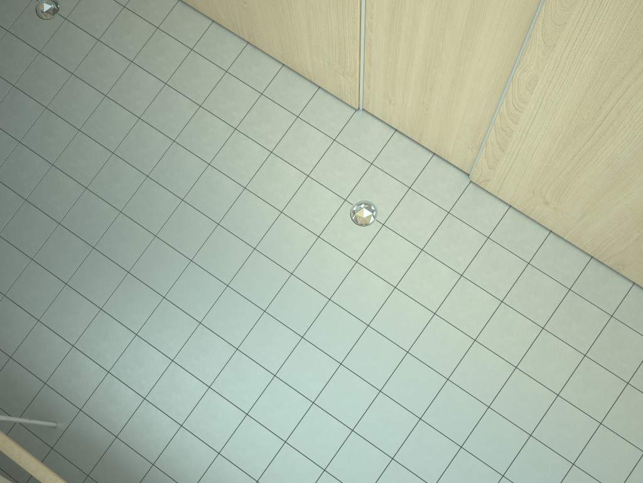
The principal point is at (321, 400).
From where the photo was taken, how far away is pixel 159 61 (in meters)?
3.94

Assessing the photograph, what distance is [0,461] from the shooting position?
3.68 m

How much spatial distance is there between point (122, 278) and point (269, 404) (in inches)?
54.8

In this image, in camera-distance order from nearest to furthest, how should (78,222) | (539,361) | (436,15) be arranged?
(436,15) < (539,361) < (78,222)

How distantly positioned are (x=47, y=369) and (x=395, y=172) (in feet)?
9.21

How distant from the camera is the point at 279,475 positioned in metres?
3.56

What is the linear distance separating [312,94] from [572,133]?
1919mm

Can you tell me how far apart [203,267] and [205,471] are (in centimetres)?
142

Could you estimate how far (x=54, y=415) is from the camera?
3693mm

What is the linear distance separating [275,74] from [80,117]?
4.83 feet

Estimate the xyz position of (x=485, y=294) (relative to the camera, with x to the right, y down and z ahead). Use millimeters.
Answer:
(1107, -722, 3612)

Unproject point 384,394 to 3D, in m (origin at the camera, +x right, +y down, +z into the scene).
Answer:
(0.42, -0.05, 3.58)

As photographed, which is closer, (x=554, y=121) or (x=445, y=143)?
(x=554, y=121)

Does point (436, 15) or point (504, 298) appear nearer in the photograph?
point (436, 15)

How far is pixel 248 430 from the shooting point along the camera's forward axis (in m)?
3.60

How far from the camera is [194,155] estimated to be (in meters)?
3.85

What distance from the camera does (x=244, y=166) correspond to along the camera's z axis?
12.5 feet

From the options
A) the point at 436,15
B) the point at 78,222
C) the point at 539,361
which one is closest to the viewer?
the point at 436,15

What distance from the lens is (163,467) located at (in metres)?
3.61

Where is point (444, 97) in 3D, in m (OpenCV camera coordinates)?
(0.73, -1.81, 3.18)

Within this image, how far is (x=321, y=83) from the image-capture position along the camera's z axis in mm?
3789

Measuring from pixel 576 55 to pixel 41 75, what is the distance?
12.2 ft

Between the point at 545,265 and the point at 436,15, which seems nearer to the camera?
the point at 436,15
